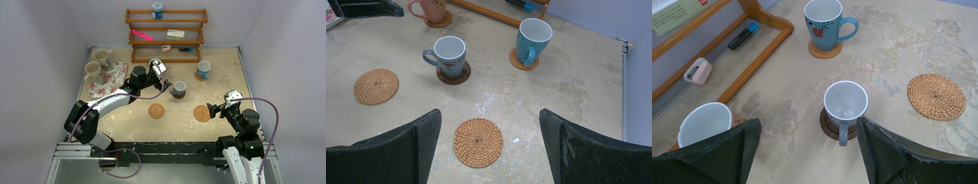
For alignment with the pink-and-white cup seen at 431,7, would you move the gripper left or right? left
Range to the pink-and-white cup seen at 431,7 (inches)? 18.1
